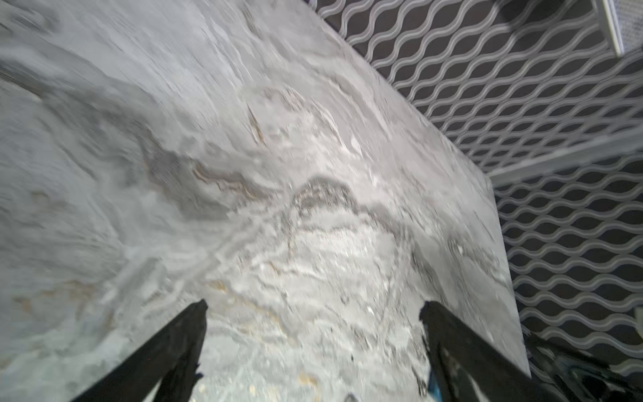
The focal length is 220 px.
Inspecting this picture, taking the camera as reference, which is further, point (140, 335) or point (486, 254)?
point (486, 254)

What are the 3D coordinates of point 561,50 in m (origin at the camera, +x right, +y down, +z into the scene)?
(0.515, -0.269, 0.470)

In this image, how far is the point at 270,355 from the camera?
0.227 meters

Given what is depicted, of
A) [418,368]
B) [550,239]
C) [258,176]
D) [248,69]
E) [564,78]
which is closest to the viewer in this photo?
[258,176]

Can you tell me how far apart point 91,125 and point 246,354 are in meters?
0.237

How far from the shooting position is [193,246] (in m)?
0.213

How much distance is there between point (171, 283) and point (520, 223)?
952mm

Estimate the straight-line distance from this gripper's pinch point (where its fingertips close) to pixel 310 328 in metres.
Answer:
0.193

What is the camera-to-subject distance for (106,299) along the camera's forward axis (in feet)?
0.560

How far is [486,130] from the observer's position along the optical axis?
2.187ft

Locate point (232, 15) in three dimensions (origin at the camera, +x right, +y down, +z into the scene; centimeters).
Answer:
(-11.7, -22.6, 31.5)

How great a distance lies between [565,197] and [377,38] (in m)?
0.705

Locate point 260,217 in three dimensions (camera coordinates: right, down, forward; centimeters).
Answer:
(-6.4, 3.1, 25.9)

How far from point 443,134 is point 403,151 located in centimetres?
30.9

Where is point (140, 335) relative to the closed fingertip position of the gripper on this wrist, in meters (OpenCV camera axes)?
(-0.136, 0.057, 0.082)

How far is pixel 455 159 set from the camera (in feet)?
2.163

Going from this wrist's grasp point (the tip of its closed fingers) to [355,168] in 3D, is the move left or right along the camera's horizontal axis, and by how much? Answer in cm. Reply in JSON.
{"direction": "right", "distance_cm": 6.8}

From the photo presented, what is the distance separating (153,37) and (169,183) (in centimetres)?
15.5

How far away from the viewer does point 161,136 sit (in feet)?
0.731

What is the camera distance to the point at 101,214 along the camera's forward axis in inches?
7.16

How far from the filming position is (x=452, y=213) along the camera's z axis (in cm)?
54.8

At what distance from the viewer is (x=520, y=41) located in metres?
0.467

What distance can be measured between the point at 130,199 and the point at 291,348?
20.7cm

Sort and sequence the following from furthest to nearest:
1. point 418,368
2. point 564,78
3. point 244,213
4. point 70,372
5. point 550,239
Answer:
point 550,239, point 564,78, point 418,368, point 244,213, point 70,372

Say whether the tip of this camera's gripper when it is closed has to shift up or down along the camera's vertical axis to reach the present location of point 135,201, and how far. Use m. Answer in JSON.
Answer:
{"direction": "up", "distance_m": 0.040}

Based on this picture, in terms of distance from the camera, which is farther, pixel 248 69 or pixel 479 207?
pixel 479 207

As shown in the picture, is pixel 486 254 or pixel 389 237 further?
pixel 486 254
